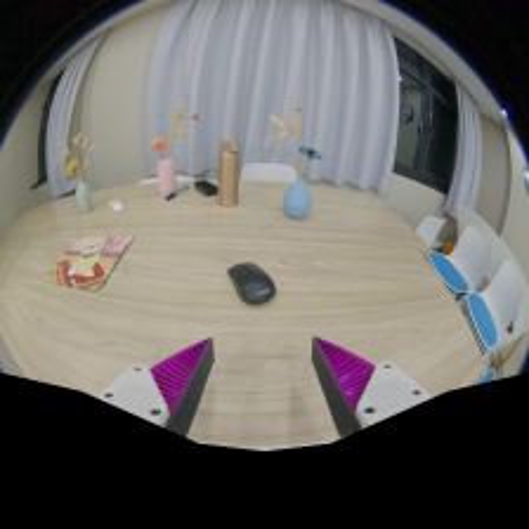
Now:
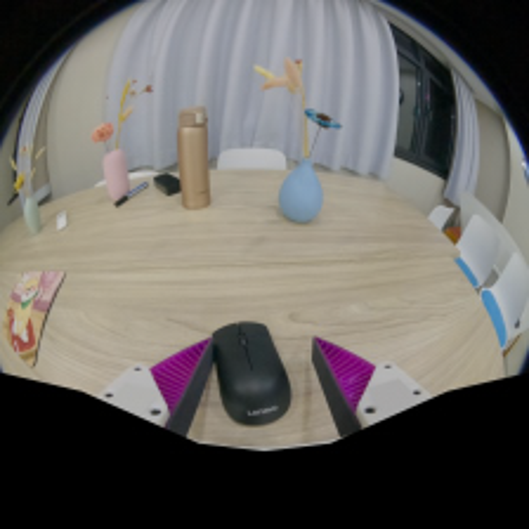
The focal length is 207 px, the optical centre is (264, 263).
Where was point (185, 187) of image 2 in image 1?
[222, 192]
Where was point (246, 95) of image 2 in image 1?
[266, 118]
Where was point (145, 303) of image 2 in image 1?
[200, 251]
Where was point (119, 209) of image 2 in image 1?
[169, 201]
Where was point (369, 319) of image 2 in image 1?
[328, 270]
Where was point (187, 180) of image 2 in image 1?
[224, 188]
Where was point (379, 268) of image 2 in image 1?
[344, 247]
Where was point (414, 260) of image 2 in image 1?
[377, 247]
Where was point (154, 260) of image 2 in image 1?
[204, 232]
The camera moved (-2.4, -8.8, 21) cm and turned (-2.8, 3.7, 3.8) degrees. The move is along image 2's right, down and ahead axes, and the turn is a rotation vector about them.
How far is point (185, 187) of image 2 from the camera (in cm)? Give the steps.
In image 1: (222, 192)
Lens distortion: too large to triangulate
Estimated depth ≈ 38.3 cm
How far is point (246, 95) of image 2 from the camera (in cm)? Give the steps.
In image 1: (266, 118)
Lens distortion: too large to triangulate
Estimated depth ≈ 76.9 cm
